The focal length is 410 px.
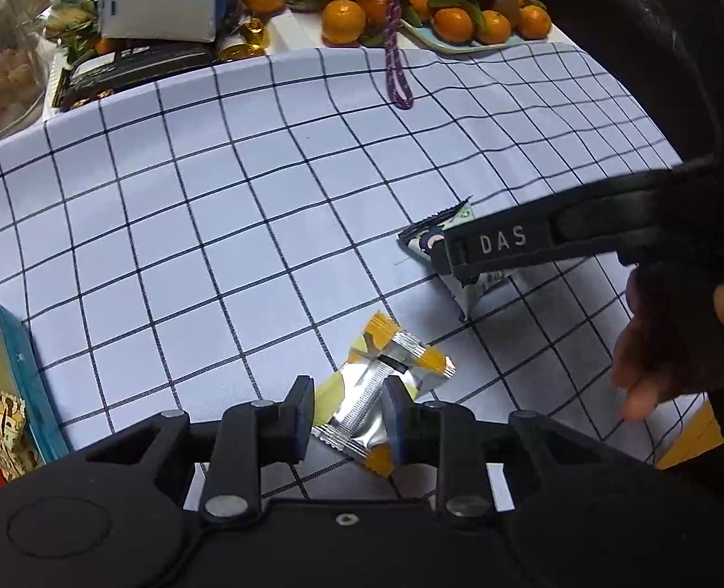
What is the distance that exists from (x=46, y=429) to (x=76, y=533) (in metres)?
0.157

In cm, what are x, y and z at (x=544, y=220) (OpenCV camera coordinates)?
(5.4, -2.2, 11.2)

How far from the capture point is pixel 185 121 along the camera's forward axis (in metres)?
0.244

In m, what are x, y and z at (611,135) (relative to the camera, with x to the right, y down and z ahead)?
(0.256, -0.160, 0.339)

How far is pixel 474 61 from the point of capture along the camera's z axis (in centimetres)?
34.5

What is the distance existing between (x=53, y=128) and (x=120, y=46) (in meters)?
0.116

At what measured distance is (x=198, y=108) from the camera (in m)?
0.245

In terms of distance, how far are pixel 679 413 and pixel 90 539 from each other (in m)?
0.336

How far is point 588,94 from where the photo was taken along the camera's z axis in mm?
364

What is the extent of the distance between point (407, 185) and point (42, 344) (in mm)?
254

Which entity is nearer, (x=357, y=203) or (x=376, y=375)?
(x=376, y=375)

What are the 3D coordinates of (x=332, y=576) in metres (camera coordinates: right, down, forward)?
(-0.004, 0.039, 0.046)

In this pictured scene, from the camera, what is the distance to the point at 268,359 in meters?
0.208

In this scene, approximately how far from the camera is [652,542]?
1.66 inches

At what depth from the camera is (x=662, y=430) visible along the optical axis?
8.68 inches

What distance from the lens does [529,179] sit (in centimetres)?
28.7

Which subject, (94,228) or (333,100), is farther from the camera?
(333,100)

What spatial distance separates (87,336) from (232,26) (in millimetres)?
284

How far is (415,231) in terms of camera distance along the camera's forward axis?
241 mm

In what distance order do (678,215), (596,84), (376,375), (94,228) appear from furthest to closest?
(596,84) → (94,228) → (376,375) → (678,215)

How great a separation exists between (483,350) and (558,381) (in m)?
0.054

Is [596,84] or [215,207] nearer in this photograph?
[215,207]

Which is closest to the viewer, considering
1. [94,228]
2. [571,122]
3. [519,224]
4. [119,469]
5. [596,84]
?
[119,469]
